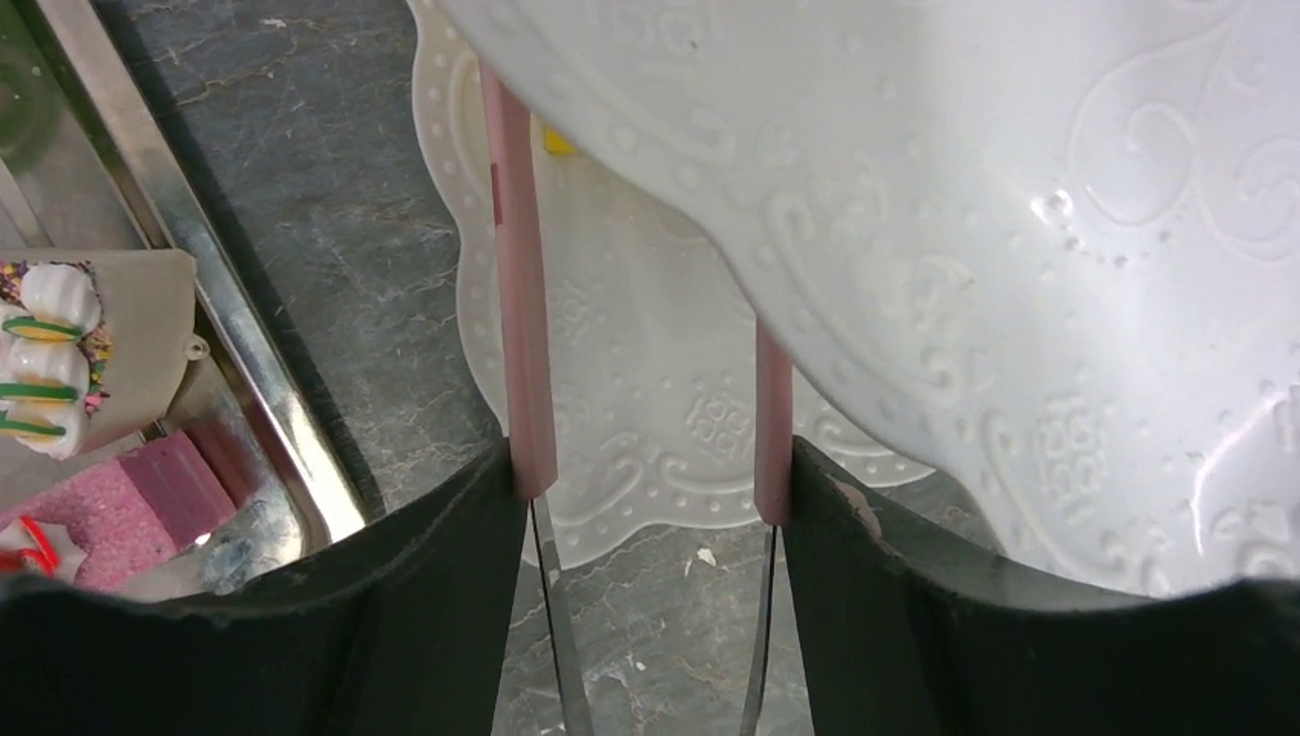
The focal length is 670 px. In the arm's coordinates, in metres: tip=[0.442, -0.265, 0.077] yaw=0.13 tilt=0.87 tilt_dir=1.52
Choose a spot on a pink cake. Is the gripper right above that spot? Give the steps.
Pink cake: pixel (146, 502)
Going straight down, the gripper lands at: (616, 425)
Gap right in the image ≈ -0.114 m
Gap up in the image ≈ -0.010 m
Image right, in the arm's axes = (cos(yaw), sin(yaw)) = (cos(0.13), sin(0.13)) = (0.992, 0.130)
Image up, in the arm's axes = (-sin(yaw), cos(yaw)) = (-0.130, 0.992)
Move = gap right * image right + gap up * image up = -0.114 * (0.992, 0.130) + (-0.010) * (-0.130, 0.992) = (-0.112, -0.025) m
New position = tip + move = (0.442, -0.265) + (-0.112, -0.025) = (0.330, -0.290) m
Length of the move = sqrt((-0.112)^2 + (-0.025)^2) = 0.115 m
Lined up (within 0.02 m)? 0.115 >= 0.02, so no
